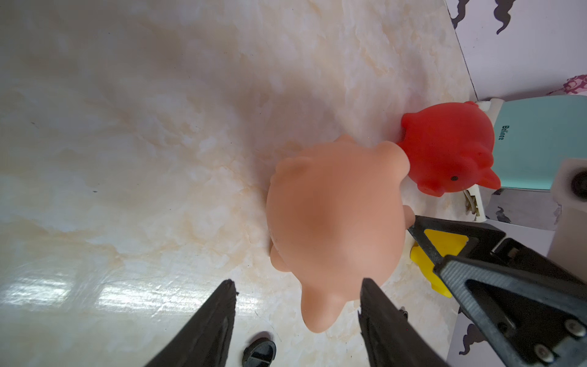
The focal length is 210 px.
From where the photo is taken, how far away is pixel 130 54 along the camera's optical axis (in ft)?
0.409

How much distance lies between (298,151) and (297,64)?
76 millimetres

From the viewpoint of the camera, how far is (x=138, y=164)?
133 millimetres

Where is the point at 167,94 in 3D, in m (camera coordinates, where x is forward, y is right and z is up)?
(0.138, -0.086, 0.051)

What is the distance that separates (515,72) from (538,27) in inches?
4.27

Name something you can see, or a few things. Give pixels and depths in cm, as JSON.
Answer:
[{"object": "red piggy bank", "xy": [444, 149], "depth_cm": 24.9}]

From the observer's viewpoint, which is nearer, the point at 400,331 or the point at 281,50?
the point at 400,331

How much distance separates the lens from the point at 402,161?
0.138m

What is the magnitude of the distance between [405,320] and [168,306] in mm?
162

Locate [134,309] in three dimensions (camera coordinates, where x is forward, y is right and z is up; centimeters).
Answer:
(14.1, -11.1, -8.5)

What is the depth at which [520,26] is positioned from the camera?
39.4 cm

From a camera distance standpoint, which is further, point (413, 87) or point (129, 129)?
point (413, 87)

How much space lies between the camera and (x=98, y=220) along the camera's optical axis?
0.409 feet

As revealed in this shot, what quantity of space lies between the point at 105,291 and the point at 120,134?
0.093 m

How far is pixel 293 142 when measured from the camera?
0.202 m

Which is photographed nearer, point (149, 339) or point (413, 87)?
point (149, 339)

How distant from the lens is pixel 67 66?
110 millimetres

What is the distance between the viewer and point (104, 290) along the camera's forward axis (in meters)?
0.130
